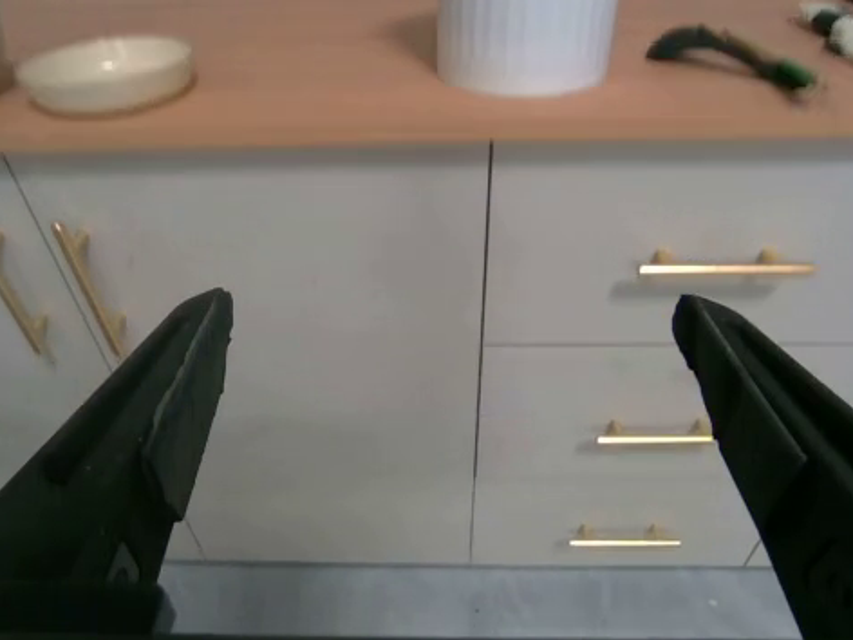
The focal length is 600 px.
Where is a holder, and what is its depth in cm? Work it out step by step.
Pixel: (526, 44)
Edges: (438, 48), (609, 48)
Apparent size = 609 - 438 = 171 px
Real size ≈ 12.2 cm
Distance = focal length × real size / apparent size = 600 × 12.2 / 171 = 42.8 cm
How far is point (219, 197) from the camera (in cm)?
44.8
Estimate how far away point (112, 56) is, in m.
0.482
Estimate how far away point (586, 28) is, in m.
0.399
